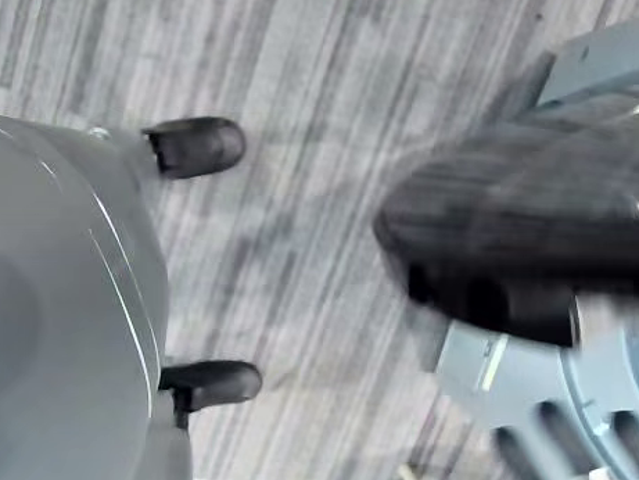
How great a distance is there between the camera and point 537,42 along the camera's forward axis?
2.123 feet

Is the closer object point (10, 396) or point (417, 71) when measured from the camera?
point (10, 396)

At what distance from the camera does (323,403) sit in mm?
666

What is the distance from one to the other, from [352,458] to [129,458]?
661 mm

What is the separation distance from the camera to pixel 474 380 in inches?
23.11

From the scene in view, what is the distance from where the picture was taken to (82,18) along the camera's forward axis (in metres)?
0.583

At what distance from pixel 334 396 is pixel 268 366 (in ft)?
0.405

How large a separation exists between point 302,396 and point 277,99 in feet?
1.480

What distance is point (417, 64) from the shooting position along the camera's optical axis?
0.635 m

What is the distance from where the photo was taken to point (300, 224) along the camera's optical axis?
2.160 ft

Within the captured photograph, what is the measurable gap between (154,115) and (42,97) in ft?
0.443

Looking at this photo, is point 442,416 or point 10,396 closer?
point 10,396

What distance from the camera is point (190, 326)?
609 millimetres

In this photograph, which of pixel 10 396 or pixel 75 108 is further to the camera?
pixel 75 108

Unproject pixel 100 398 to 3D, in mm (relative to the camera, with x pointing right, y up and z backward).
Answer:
(-51, -37, -97)

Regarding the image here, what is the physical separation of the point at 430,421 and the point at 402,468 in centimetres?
9.3

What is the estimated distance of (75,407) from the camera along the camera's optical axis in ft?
0.300

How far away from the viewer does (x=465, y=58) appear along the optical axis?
0.643 m

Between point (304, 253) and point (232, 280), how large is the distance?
120 mm

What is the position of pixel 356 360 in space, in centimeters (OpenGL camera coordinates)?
(6.3, -20.1, -68.5)

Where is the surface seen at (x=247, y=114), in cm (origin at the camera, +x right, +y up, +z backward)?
(-10.2, 17.6, -61.9)
